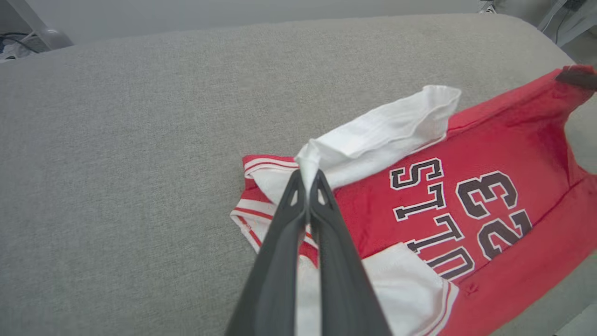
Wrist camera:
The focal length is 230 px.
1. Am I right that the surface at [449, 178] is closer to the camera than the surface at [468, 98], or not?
yep
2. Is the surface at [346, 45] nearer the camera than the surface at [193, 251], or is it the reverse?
the surface at [193, 251]
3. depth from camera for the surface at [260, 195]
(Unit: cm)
20.5 cm
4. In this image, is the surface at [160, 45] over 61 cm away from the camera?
nope
